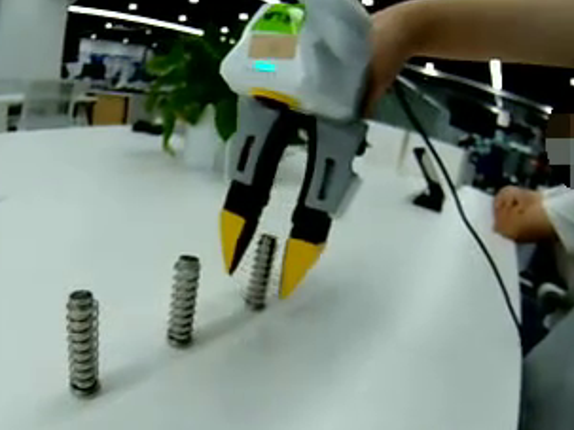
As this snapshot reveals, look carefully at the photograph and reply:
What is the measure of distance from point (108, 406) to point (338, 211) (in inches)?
7.20

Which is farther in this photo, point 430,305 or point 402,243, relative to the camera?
point 402,243

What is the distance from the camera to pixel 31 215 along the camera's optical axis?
388 millimetres

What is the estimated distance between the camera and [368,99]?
25.9cm

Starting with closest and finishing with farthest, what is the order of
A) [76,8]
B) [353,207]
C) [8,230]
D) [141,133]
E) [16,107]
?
[8,230], [353,207], [141,133], [16,107], [76,8]

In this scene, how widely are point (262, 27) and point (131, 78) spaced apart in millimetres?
6243

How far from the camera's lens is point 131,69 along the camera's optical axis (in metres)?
5.663

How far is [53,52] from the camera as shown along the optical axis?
441.4 centimetres

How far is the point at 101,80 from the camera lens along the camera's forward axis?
5.330 metres

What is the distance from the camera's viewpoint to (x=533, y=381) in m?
0.289

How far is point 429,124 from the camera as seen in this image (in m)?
5.367

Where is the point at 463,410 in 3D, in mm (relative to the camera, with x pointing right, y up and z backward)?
(129, -126, -237)

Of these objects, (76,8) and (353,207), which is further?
(76,8)

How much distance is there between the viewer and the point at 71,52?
506.7 cm

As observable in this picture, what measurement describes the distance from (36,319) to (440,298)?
0.388m

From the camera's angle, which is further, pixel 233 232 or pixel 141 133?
pixel 141 133

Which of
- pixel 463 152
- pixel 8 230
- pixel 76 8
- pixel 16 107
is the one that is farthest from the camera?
pixel 76 8

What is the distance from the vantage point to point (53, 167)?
605mm

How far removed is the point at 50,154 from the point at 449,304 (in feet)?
2.443

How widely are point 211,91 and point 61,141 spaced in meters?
0.436

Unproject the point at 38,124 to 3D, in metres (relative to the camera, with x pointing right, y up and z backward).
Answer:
(-1.831, 0.766, -2.596)

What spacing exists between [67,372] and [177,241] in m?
0.222

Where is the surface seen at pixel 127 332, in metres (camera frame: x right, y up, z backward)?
(-0.102, -0.076, -0.238)
